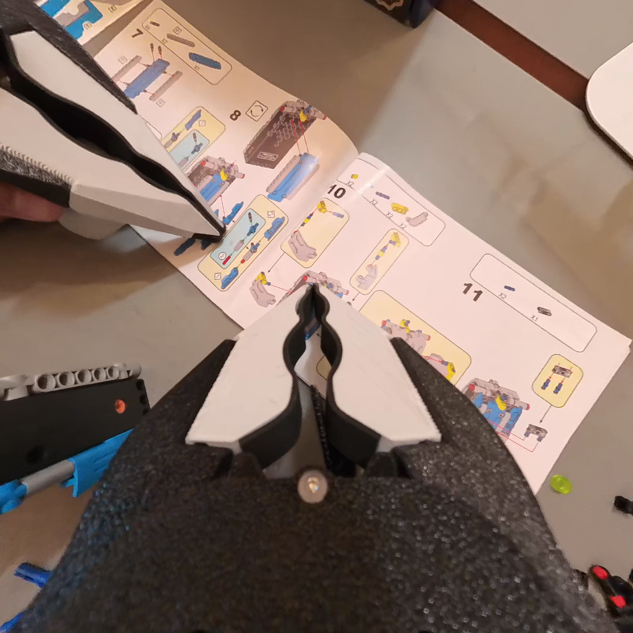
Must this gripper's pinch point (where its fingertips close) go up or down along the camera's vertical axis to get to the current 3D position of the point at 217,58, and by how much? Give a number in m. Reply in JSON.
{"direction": "up", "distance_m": 0.155}

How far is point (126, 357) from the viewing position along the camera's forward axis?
0.155 meters

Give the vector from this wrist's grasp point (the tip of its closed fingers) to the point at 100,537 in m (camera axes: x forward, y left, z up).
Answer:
(-0.104, 0.038, -0.055)

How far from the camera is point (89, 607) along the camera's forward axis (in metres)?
0.038

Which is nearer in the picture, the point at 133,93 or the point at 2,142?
the point at 2,142

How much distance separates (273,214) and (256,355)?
0.315 feet

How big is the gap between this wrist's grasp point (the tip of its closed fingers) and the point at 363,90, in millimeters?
136

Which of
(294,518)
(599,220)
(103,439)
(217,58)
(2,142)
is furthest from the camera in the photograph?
(217,58)

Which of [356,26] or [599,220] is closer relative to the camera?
[599,220]

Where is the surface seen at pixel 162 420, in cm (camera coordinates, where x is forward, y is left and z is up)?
(6.8, 3.9, -2.7)

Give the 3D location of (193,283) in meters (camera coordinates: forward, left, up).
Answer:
(0.158, 0.073, 0.020)

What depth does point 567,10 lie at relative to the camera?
17.4 centimetres

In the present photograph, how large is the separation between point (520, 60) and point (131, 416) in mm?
313

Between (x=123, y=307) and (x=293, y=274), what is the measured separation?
0.342ft

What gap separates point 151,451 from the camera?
61 mm

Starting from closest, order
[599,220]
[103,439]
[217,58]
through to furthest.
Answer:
[103,439] < [599,220] < [217,58]

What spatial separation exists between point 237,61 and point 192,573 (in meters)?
0.251

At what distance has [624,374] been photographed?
0.471ft

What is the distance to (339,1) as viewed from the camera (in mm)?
181

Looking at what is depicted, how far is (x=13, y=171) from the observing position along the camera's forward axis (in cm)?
9.3

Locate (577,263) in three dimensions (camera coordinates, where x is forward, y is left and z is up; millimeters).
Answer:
(153, -150, 30)

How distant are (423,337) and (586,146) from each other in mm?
157

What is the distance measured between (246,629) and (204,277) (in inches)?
5.87

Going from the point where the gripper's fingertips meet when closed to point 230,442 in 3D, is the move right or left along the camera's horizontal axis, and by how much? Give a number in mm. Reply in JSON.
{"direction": "left", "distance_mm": 20}

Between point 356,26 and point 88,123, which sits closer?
point 88,123

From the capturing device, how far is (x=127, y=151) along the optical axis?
0.407ft

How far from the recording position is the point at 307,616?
3.7 cm
